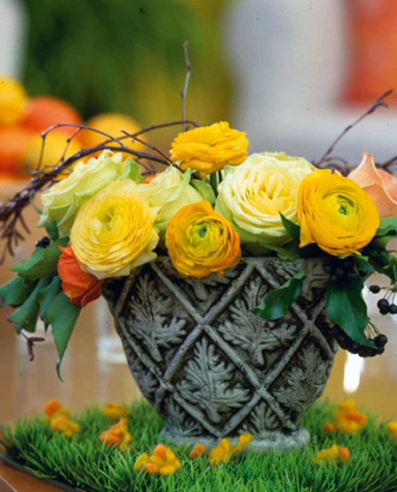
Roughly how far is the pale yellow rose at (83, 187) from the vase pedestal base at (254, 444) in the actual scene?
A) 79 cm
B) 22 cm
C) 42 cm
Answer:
B
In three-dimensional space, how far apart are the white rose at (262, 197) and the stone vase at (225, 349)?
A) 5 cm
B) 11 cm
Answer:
B
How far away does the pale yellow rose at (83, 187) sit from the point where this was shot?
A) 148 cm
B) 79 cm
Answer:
B
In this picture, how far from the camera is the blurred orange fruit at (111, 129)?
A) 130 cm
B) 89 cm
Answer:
A
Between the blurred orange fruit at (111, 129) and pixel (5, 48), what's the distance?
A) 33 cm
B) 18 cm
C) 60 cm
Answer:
A
